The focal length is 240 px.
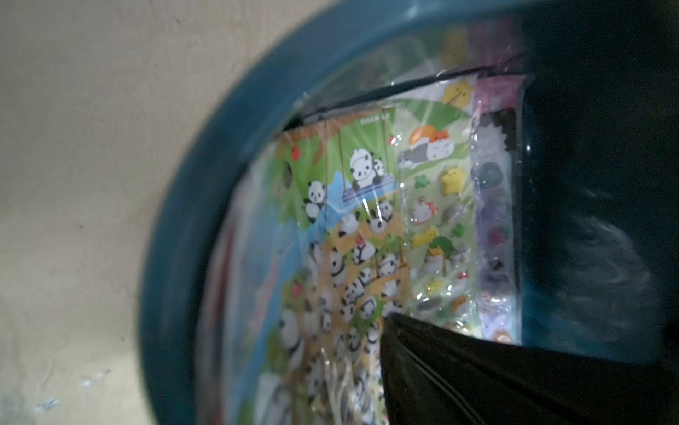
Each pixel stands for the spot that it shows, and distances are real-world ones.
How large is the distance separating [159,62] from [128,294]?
81mm

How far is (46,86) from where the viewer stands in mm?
72

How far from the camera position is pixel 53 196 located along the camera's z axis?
0.079 m

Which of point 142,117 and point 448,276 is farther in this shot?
point 448,276

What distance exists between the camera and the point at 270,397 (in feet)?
0.231

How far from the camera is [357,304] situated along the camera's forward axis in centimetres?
10.5

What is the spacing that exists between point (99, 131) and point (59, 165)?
0.64 inches

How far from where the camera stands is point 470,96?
9.7 centimetres

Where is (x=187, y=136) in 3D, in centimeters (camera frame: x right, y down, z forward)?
(-5.0, -2.3, 8.5)

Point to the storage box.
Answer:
(176, 221)

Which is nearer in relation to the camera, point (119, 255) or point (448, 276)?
point (119, 255)

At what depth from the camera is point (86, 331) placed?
92mm

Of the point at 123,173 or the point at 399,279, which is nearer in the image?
the point at 123,173

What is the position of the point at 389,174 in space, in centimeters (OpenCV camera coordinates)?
(2.5, -1.2, 9.8)

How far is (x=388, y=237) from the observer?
0.105m

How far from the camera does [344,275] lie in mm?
101

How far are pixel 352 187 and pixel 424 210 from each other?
37mm
